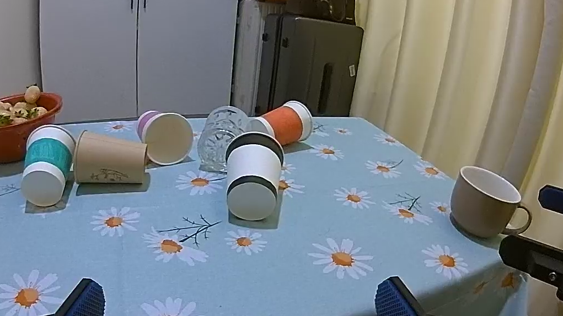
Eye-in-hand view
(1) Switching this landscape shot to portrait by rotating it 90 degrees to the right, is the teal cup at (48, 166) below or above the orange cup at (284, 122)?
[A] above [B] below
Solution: A
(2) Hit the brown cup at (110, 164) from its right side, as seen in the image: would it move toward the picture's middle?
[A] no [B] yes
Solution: A
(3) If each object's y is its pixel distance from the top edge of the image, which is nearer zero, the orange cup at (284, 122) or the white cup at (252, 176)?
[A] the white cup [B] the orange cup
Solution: B
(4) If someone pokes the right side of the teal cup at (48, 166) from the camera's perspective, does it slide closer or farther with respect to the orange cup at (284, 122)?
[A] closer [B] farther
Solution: B
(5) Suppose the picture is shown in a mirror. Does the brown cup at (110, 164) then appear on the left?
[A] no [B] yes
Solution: A
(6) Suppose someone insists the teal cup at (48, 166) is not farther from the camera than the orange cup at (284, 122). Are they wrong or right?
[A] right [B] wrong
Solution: A
